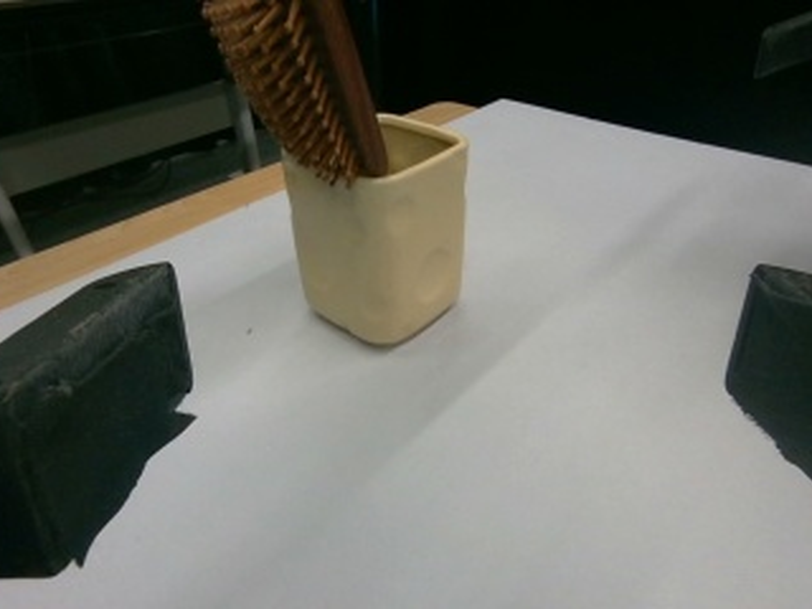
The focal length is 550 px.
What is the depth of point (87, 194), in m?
1.92
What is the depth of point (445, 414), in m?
0.29
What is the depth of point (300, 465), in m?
0.26
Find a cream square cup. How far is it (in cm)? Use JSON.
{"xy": [376, 227], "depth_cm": 27.4}
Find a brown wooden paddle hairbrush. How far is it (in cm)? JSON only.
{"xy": [285, 41], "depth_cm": 21.3}
